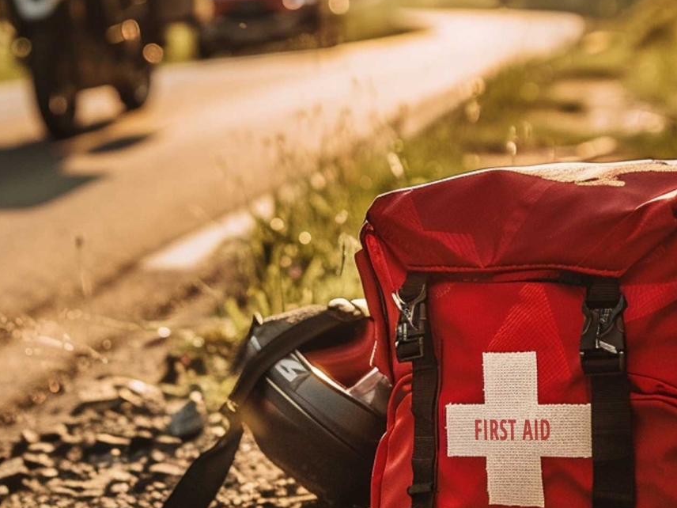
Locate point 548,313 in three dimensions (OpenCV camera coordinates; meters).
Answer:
(0.31, 0.09, 1.75)

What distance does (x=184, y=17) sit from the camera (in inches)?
393

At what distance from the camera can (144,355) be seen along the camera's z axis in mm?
3479

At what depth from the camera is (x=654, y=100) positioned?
8.63 m

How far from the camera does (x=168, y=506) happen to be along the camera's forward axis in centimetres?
225

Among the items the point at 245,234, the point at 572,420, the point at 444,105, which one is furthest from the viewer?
the point at 444,105

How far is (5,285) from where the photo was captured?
461cm

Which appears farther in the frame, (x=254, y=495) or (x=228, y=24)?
(x=228, y=24)

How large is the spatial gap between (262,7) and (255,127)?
9.49m

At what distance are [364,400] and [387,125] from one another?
102 inches

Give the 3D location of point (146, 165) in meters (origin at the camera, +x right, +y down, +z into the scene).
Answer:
(-1.18, -0.54, 7.27)

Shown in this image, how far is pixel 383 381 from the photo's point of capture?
7.18 feet

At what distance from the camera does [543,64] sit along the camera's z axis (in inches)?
441

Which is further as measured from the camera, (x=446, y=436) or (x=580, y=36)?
(x=580, y=36)

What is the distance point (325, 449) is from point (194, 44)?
57.3 feet

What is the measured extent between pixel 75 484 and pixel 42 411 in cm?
59

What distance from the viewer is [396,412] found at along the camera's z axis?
191cm

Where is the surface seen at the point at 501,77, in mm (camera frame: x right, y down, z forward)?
(1244, -1353, 9095)

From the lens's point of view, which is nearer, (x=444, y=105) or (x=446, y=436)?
(x=446, y=436)

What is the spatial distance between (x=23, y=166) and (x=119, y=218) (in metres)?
2.12

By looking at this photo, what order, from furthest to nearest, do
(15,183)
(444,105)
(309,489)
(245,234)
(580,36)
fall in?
(580,36) > (444,105) > (15,183) > (245,234) > (309,489)

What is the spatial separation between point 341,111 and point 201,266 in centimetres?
92

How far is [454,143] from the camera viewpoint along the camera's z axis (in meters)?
6.00
